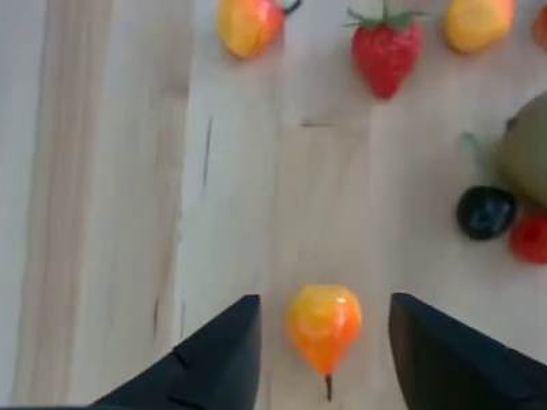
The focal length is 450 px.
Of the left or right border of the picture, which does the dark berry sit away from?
left
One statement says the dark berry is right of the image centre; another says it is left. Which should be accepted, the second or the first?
the first
